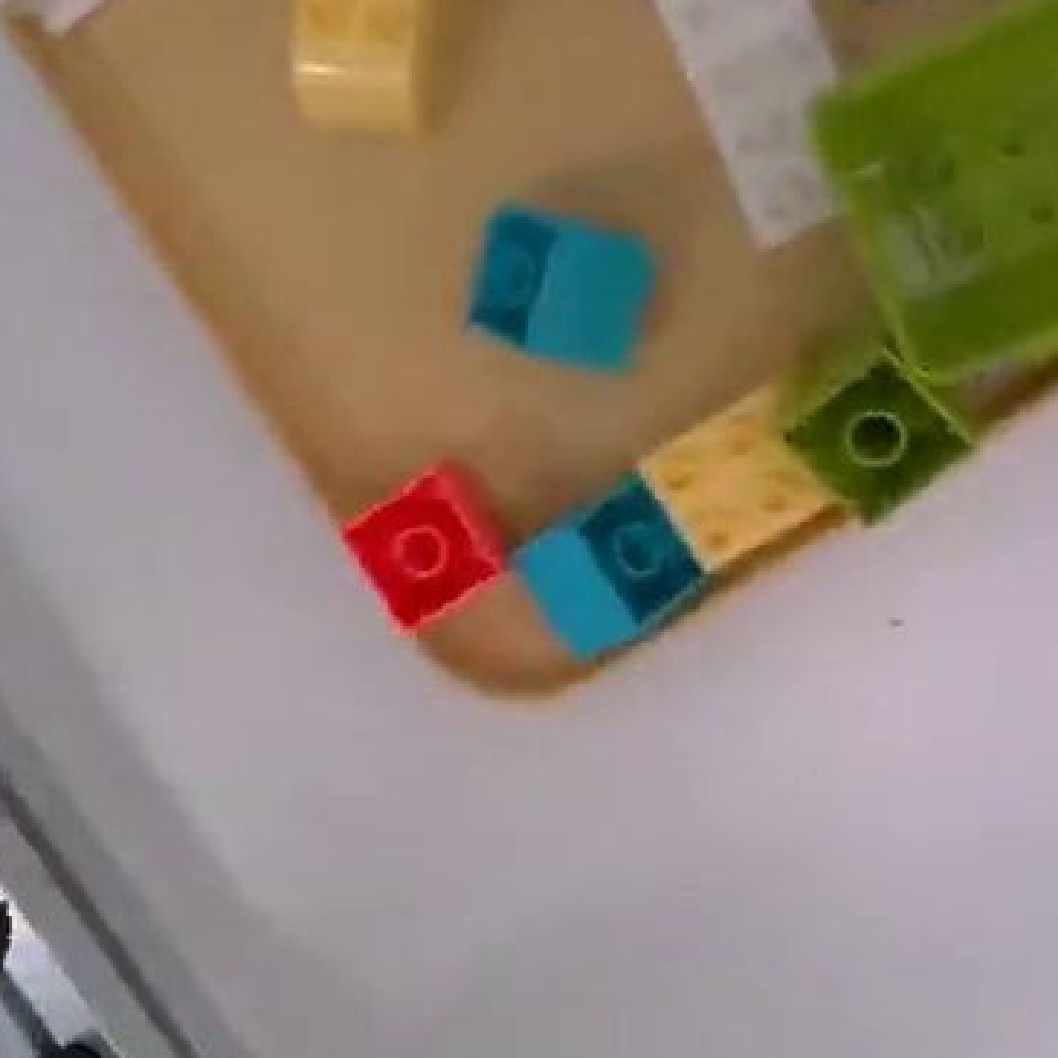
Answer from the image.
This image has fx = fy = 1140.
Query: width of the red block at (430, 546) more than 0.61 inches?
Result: yes
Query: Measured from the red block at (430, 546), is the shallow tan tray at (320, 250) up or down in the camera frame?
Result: up
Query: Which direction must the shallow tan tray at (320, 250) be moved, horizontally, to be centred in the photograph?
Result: right
